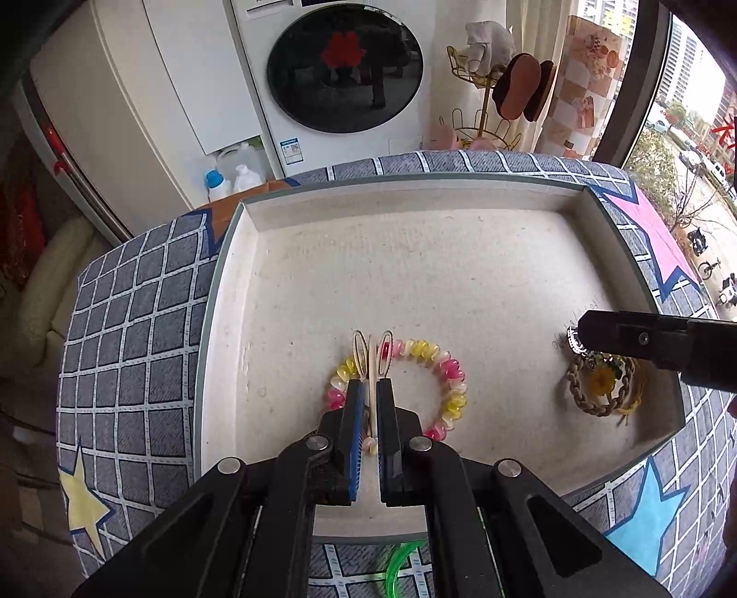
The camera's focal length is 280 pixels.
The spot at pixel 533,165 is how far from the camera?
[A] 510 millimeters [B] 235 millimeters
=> [B] 235 millimeters
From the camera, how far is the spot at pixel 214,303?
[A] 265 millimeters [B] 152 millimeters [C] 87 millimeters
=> [B] 152 millimeters
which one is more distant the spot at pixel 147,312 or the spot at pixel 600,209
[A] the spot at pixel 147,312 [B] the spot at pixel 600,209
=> [A] the spot at pixel 147,312
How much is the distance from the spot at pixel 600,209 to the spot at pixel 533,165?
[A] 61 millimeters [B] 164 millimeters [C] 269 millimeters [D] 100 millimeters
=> [D] 100 millimeters
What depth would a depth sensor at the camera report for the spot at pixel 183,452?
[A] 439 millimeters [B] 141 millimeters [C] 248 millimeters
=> [B] 141 millimeters
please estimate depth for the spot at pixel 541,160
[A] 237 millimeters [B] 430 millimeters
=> [A] 237 millimeters
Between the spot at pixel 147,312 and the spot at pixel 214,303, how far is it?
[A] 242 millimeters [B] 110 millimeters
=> [B] 110 millimeters
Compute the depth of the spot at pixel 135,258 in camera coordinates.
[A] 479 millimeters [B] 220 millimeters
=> [B] 220 millimeters
